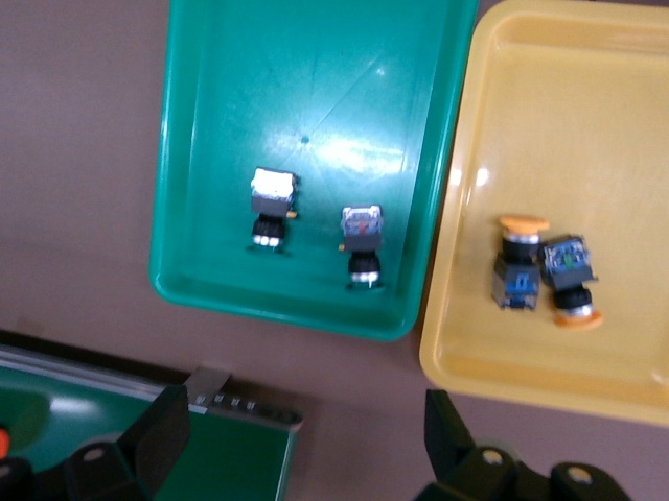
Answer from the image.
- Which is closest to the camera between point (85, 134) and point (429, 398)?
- Point (429, 398) sits closer.
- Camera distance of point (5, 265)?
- Close to 415 mm.
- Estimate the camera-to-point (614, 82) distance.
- Maybe 338 mm.
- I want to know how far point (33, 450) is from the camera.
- The camera is 365 mm from point (33, 450).
